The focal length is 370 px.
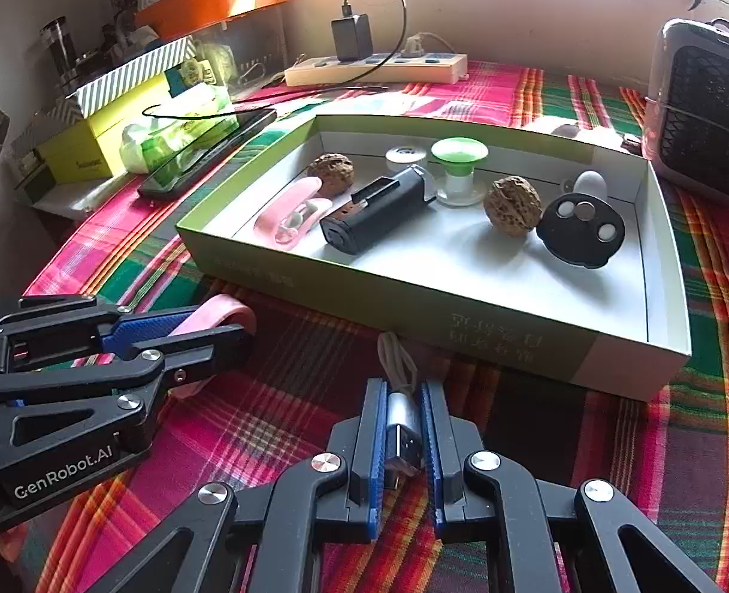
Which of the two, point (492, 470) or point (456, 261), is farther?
point (456, 261)

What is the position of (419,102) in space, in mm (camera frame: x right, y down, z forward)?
(52, -197, 334)

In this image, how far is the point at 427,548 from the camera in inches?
3.88

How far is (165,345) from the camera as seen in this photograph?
0.121m

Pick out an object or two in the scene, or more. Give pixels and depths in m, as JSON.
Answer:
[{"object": "silver USB plug", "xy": [403, 431], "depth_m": 0.102}]

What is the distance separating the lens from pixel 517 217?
169mm

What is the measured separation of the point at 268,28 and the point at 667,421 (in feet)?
2.392

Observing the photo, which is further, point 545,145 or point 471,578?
point 545,145

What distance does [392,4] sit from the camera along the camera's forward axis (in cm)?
46.2

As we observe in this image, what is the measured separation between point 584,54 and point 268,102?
458 millimetres

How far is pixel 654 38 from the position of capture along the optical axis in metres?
0.299

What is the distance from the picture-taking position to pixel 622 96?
33.8 centimetres

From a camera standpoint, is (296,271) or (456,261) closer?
(296,271)

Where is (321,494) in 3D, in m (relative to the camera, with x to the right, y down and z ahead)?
(-0.010, 0.044, 0.073)

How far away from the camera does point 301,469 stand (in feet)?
0.253

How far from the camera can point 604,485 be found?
0.198 feet

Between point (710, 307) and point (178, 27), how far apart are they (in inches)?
28.11

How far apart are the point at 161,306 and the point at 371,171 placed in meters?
0.165
